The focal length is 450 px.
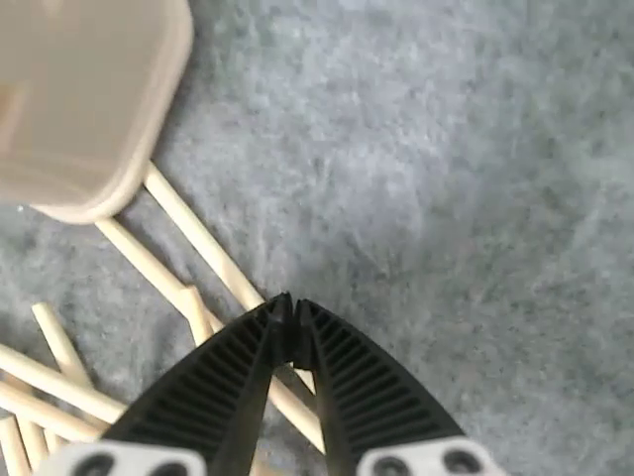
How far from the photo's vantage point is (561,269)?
121 mm

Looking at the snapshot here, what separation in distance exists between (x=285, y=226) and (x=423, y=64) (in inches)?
2.32

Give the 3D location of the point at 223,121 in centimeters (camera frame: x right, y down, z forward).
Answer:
(-3.0, -3.4, 13.0)

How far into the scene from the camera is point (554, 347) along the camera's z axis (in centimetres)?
12.2

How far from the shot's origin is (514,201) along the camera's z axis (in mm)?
122

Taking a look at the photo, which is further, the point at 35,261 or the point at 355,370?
the point at 35,261

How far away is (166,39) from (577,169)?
118 millimetres

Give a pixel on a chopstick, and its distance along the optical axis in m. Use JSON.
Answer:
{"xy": [199, 244], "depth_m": 0.130}

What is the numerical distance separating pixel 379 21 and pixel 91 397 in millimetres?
137

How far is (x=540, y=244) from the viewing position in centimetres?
12.2

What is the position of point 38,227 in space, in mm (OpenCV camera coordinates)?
(-87, -3, 135)

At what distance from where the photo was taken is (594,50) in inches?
4.68

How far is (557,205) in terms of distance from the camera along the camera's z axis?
121 millimetres

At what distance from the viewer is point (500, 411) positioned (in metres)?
0.124

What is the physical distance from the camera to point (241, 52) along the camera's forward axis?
0.129m

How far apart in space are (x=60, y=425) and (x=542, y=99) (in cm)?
16.5

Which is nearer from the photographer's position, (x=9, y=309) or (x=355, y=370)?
(x=355, y=370)
